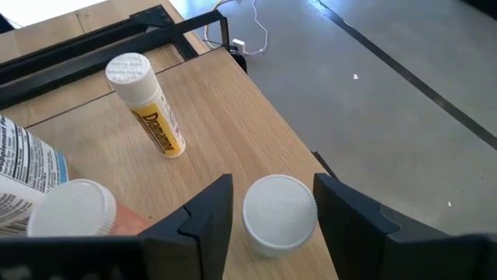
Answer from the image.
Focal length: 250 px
**Question:** If the printed label located at (34, 162) were nudged slightly rightward in the image, would it get farther sideways from the slim yellow-labelled tube located at (147, 105)?
Options: no | yes
**Answer:** no

**Question:** If a point cloud filter discards everything nearer than a cutoff distance, which of the printed label located at (34, 162) or the white-capped bottle located at (277, 213) could survive while the other is cut?
Options: the white-capped bottle | the printed label
**Answer:** the printed label

**Question:** In a nearest-first ordering of the white-capped bottle located at (277, 213) and the printed label located at (34, 162) by distance from the camera, would placing the printed label located at (34, 162) second be wrong or correct?
Options: correct | wrong
**Answer:** correct

**Question:** Turn the picture a quarter turn clockwise: would the white-capped bottle located at (277, 213) be above or below the slim yellow-labelled tube located at (147, 105)?
Options: below | above
**Answer:** below

**Question:** If objects in the photo were listed from top to bottom, which of the printed label located at (34, 162) or the slim yellow-labelled tube located at (147, 105) would come later?
Options: the printed label | the slim yellow-labelled tube
**Answer:** the printed label

